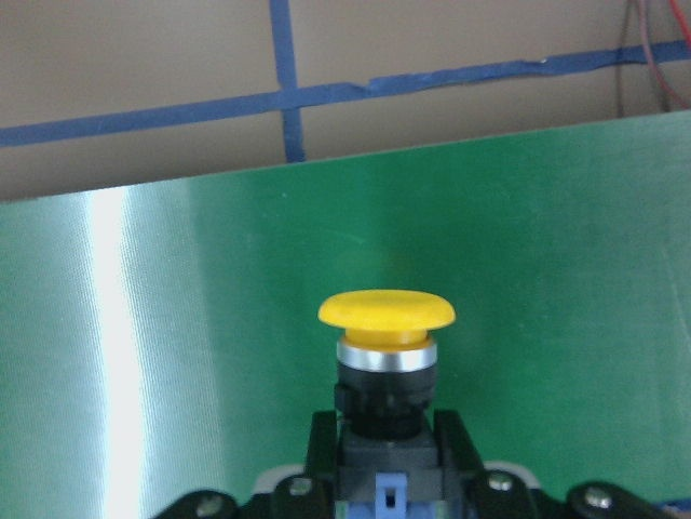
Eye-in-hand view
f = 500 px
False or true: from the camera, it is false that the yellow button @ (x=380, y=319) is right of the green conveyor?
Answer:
false
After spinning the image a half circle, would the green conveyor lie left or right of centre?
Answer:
right
